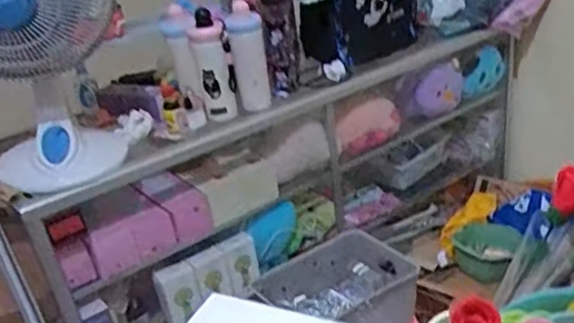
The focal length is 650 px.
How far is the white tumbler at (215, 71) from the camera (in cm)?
139.5
